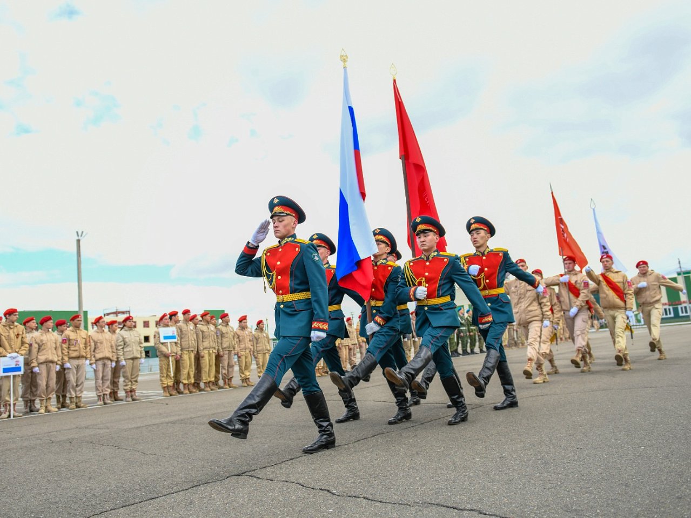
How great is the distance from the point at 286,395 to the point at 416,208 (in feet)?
15.7

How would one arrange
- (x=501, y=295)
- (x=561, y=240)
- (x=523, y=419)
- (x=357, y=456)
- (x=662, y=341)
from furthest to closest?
(x=662, y=341) > (x=561, y=240) > (x=501, y=295) > (x=523, y=419) > (x=357, y=456)

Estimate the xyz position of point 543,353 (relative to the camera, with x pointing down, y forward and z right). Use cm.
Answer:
(161, 964, 335)

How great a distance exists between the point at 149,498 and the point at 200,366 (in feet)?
38.0

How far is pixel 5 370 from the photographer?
10878 mm

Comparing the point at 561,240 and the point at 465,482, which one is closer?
the point at 465,482

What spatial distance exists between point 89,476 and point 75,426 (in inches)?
166

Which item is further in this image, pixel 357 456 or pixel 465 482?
pixel 357 456

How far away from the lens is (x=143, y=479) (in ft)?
13.9

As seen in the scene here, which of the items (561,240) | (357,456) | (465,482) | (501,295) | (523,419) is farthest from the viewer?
(561,240)

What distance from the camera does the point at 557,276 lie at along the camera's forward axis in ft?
38.4

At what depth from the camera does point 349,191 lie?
764 centimetres

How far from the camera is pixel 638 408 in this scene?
5.75 metres

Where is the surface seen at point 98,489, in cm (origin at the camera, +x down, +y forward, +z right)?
(169, 405, -181)

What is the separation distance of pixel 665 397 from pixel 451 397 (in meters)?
2.42

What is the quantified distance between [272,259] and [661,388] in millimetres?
5239

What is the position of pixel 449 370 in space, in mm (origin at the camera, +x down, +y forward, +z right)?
(1189, 6033, 1112)

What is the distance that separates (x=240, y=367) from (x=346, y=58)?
1120 centimetres

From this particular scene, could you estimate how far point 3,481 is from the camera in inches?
180

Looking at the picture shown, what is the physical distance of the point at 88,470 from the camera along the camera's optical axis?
4.78 metres

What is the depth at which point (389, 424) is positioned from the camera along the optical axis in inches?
244

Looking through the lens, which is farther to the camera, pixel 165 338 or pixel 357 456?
pixel 165 338

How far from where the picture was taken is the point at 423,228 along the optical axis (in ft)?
21.2
